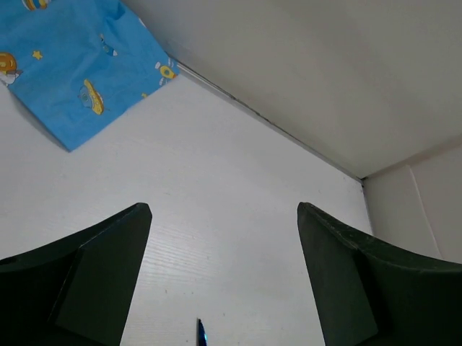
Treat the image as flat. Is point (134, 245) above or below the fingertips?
Below.

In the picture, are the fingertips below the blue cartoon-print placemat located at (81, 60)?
Yes.

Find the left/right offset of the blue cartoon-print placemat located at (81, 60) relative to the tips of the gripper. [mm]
Left 212 mm.

